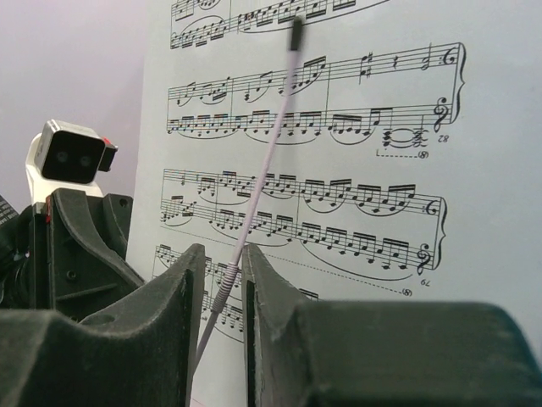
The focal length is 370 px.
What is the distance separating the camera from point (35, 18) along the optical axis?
0.613 m

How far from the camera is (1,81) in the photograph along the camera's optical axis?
1.993 feet

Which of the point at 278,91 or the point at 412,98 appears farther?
the point at 278,91

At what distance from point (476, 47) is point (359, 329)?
4.58 inches

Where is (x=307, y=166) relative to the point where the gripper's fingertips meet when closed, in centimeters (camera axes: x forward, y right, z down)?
(0.3, 3.5, -3.4)

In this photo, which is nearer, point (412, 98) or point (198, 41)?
point (412, 98)

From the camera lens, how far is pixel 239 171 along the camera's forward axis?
17.4cm

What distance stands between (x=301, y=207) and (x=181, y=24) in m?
0.126

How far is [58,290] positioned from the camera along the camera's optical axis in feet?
0.715

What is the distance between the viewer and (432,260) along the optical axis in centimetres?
12.2

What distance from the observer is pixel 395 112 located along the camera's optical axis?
131mm

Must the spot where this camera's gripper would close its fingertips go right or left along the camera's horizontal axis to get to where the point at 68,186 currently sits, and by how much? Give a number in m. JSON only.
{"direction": "left", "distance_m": 0.139}

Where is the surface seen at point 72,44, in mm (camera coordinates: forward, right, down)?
(643, -364, -292)

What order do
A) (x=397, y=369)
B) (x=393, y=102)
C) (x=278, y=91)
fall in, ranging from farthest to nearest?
1. (x=278, y=91)
2. (x=393, y=102)
3. (x=397, y=369)

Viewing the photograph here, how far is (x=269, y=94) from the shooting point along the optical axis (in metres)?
0.163

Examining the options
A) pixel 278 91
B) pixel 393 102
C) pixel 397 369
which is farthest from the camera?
pixel 278 91

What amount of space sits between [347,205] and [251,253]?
0.133 feet

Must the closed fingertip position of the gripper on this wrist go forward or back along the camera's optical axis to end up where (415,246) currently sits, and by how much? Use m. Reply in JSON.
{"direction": "back", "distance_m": 0.022}

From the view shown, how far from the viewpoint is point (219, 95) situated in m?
0.180

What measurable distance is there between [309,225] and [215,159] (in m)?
0.062

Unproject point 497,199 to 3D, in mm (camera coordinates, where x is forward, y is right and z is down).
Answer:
(112, 65, -1)

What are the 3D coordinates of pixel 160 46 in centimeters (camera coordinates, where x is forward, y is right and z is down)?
(20.8, -6.4, -9.1)

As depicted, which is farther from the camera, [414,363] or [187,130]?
[187,130]

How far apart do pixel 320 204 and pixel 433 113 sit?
0.050m

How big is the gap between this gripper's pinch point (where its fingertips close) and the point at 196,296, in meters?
0.024

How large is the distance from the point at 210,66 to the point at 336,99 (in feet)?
0.246

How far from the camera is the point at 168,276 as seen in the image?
0.337 feet
